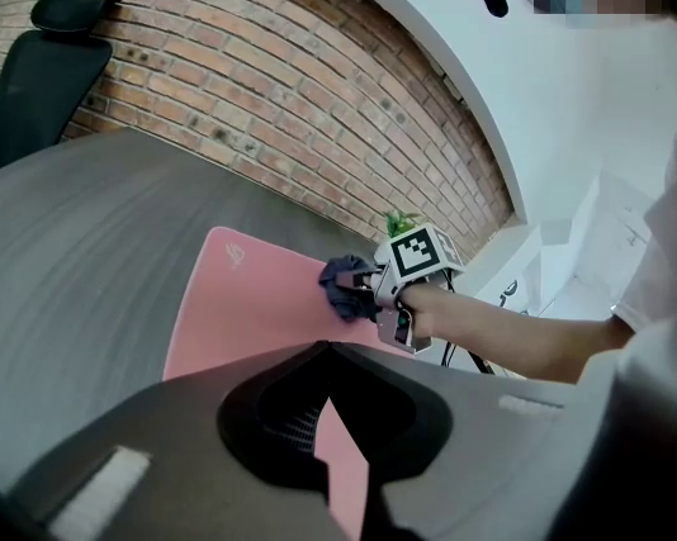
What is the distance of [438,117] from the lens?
532 millimetres

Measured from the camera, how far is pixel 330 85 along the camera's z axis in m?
0.405

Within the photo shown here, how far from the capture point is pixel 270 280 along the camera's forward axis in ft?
0.954

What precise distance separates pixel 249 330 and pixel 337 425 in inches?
5.90

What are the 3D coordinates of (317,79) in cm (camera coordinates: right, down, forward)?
(-5.3, -54.1, 38.5)

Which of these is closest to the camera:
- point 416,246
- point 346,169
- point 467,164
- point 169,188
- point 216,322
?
point 216,322

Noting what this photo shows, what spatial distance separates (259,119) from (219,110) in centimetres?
11.9

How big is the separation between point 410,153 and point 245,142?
0.572 metres

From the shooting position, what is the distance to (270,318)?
0.241m

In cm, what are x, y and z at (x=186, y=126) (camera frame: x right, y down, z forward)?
(-43.7, -41.0, 36.3)

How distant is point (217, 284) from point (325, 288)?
196mm

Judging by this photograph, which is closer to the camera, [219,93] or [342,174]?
[219,93]

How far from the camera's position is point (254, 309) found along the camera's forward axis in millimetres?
234

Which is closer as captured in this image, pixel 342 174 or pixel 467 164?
pixel 342 174

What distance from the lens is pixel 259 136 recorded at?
0.454 metres

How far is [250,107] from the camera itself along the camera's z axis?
15.41 inches

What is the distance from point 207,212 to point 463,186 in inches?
39.75

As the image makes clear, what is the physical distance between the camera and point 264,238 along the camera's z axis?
1.180ft

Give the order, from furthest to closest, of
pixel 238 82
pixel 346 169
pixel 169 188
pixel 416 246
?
pixel 346 169, pixel 238 82, pixel 169 188, pixel 416 246

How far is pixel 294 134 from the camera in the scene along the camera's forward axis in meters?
0.480

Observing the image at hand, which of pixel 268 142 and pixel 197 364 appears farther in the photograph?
pixel 268 142

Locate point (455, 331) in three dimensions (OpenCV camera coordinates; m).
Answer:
(0.141, 0.075, 0.208)

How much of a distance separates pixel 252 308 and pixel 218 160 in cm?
51.2
